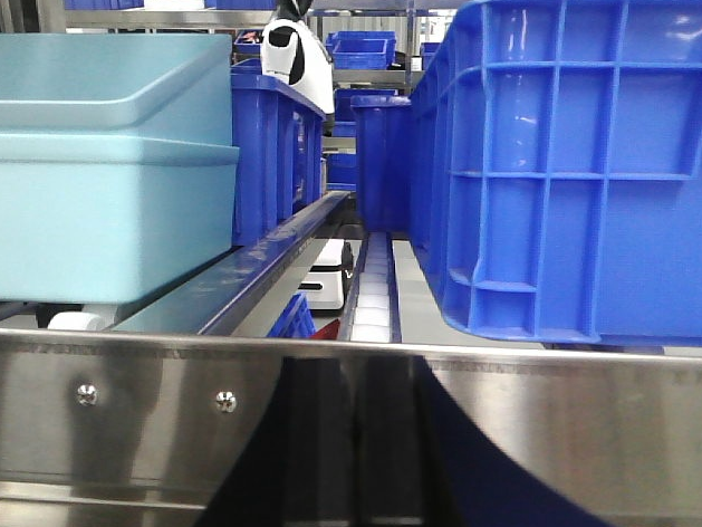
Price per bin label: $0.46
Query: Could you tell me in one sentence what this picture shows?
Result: Blue and pale cyan plastic bins sit along metal rails, with a white and black robot arm and shelves of more blue bins behind them.
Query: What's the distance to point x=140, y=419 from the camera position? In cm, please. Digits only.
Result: 23.1
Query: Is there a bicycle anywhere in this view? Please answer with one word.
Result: No
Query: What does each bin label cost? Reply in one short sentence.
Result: Each bin label costs $0.46.
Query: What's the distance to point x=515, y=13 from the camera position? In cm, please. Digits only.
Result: 25.8
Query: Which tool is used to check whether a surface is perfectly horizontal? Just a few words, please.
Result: A spirit level
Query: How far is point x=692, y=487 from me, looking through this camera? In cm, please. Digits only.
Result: 22.1
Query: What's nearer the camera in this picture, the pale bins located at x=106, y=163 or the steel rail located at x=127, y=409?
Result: steel rail
